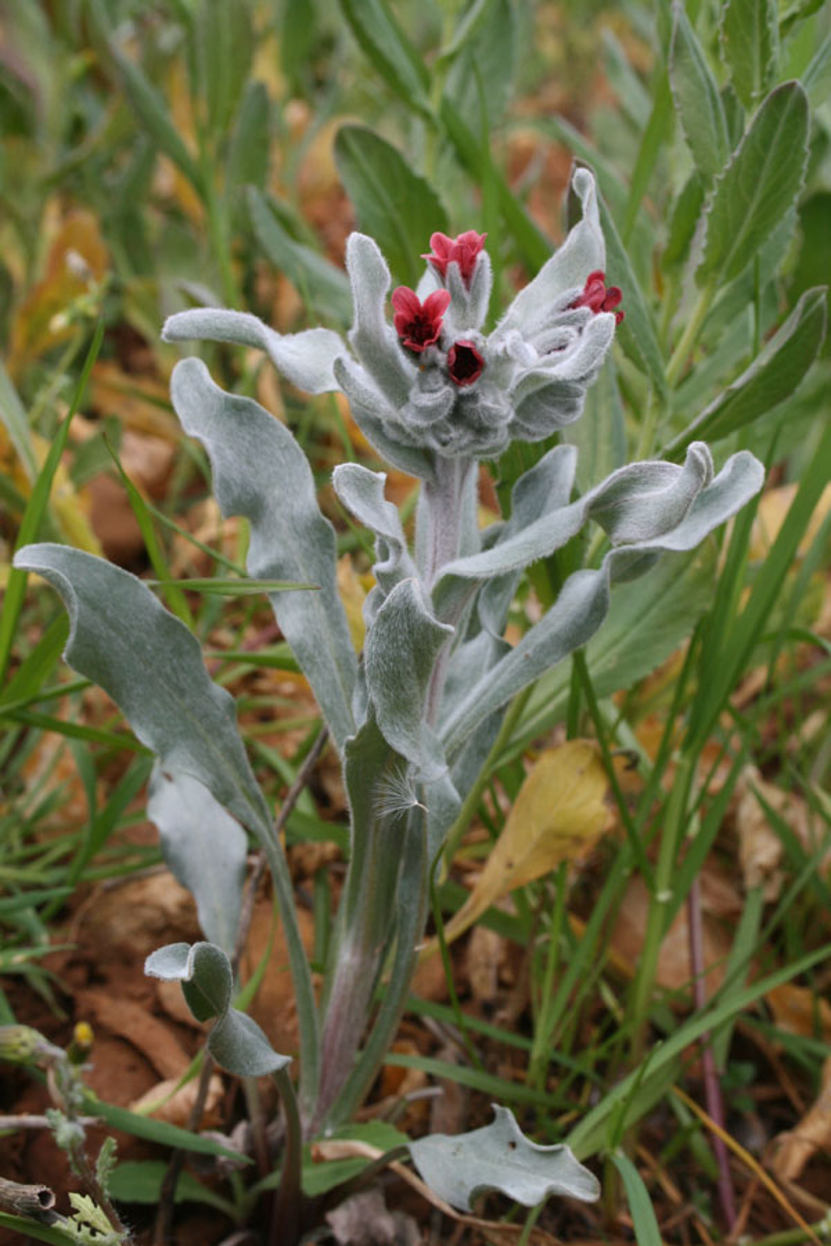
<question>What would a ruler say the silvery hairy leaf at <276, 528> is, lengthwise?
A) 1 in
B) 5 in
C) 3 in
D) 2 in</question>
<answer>C</answer>
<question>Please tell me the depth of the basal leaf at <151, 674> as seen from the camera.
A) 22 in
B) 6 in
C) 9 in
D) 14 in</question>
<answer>D</answer>
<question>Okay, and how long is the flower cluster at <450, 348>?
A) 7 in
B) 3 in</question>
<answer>B</answer>
